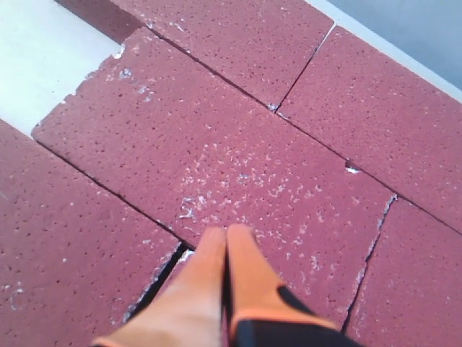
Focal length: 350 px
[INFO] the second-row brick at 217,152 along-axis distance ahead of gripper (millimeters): 138
